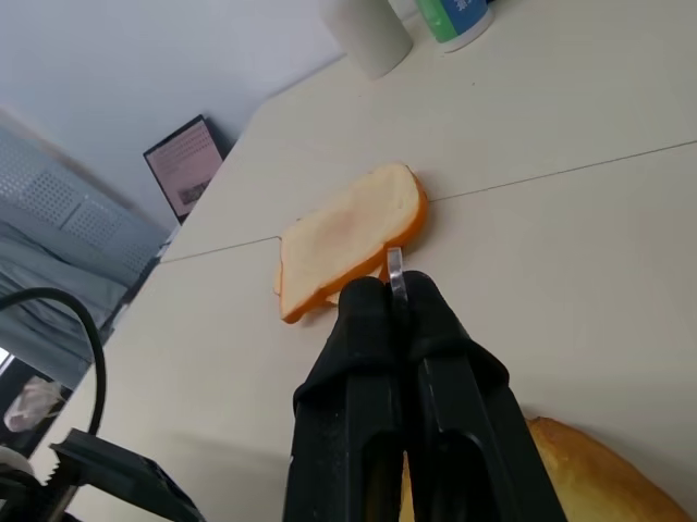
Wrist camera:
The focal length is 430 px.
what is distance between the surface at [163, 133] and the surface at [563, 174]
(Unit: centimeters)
96.6 centimeters
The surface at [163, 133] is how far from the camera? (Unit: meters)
1.009 meters
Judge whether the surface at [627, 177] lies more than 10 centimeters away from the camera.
yes
